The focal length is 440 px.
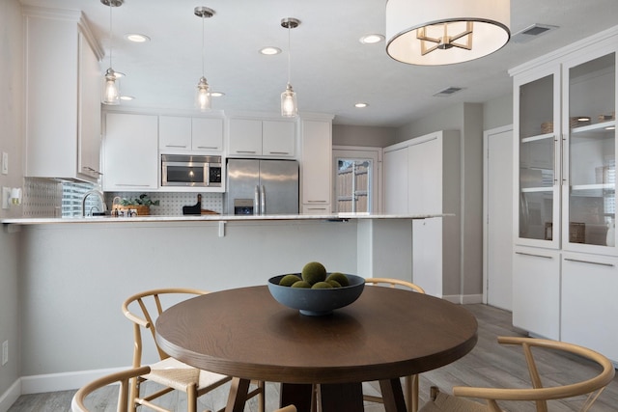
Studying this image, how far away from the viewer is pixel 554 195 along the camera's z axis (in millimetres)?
3430

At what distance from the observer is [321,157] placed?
5.60 metres

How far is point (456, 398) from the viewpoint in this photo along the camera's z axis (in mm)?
1490

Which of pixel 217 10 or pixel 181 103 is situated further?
pixel 181 103

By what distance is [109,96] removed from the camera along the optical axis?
94.3 inches

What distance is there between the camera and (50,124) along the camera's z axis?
270 cm

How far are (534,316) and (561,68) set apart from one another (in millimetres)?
2008

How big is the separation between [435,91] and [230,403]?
388 cm

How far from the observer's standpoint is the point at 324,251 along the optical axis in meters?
3.13

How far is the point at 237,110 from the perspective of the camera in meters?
5.30

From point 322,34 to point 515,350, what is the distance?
2.81m

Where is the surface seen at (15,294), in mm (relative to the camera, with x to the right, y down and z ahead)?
(-1712, 519, 2559)

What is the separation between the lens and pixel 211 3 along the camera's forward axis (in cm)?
258

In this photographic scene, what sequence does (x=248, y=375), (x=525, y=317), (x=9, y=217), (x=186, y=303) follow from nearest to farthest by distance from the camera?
(x=248, y=375) → (x=186, y=303) → (x=9, y=217) → (x=525, y=317)

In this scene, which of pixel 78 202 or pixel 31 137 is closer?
pixel 31 137

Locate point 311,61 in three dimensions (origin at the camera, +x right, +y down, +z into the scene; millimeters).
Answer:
(20, -1187, 3588)

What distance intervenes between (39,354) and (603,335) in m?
3.68

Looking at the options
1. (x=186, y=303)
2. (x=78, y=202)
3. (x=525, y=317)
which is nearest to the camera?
(x=186, y=303)

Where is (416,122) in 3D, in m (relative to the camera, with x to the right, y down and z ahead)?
(1.48, -1.15, 6.02)

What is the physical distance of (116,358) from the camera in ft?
9.03

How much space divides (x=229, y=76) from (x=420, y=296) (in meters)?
2.96

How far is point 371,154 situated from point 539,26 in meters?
3.60

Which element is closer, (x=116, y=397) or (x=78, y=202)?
(x=116, y=397)
